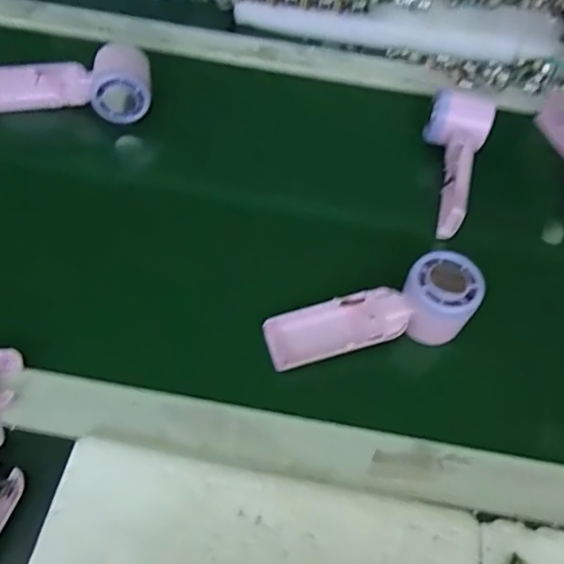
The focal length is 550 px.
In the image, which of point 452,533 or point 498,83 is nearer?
point 452,533

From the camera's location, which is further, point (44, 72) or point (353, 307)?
point (44, 72)

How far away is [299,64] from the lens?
60.5 centimetres

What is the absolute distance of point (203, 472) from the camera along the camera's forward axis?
369 millimetres

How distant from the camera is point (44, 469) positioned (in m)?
0.360

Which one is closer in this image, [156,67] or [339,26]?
[156,67]

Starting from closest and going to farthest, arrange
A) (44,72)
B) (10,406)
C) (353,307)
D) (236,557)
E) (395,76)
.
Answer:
(236,557) < (10,406) < (353,307) < (44,72) < (395,76)

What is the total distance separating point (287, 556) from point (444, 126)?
0.403 m

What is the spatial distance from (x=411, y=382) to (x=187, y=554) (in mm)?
230

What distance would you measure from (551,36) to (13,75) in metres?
0.583

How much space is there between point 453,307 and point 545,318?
0.783ft

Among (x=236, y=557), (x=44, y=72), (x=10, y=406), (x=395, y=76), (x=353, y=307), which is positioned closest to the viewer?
(x=236, y=557)

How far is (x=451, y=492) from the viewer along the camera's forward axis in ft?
1.254

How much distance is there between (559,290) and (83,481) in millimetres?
500

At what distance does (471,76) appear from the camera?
623 millimetres

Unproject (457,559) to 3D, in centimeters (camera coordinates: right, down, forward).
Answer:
(11.1, 17.5, 35.0)

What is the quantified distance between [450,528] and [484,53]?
0.525 meters

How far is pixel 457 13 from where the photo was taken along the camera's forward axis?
25.60 inches

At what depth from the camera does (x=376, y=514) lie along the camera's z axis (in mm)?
361

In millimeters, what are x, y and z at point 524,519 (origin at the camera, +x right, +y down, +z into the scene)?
(164, 160, 374)

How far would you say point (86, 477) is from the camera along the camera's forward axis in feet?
1.175

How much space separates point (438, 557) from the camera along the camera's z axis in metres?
0.350

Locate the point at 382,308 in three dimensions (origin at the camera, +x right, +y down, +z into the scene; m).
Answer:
(0.078, 0.021, 0.433)
